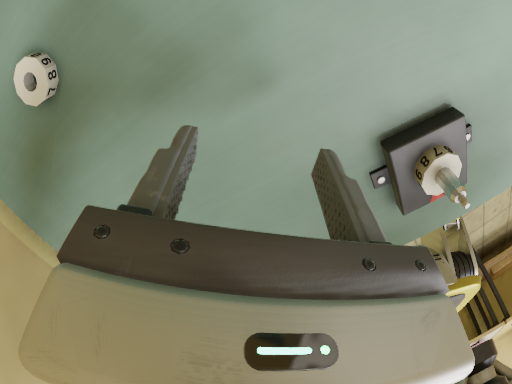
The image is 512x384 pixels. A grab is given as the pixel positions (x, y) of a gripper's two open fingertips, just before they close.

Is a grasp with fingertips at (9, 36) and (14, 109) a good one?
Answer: No

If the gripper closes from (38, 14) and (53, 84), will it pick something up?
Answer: No

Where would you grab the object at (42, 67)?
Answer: [[28, 45], [49, 109]]

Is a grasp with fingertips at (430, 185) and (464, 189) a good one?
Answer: Yes

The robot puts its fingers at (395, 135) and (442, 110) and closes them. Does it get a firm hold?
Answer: No

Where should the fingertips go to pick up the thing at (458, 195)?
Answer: [[429, 209], [470, 159]]

